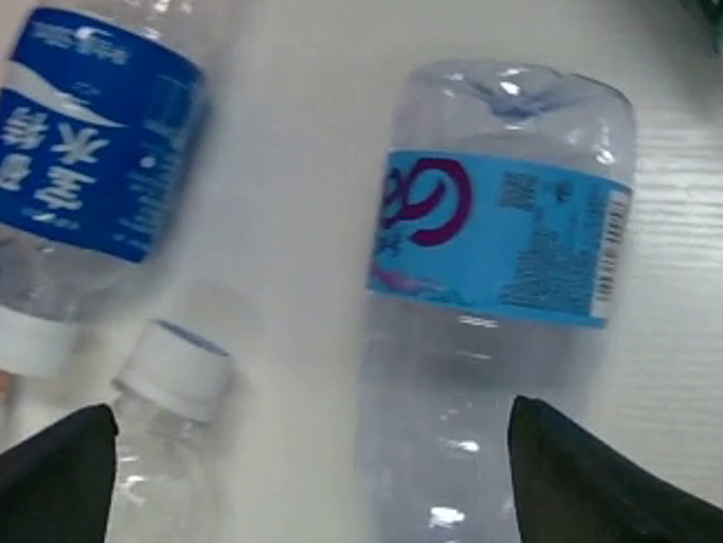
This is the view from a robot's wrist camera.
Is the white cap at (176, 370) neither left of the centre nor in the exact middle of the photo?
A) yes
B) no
B

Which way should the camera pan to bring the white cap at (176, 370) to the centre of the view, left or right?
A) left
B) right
A

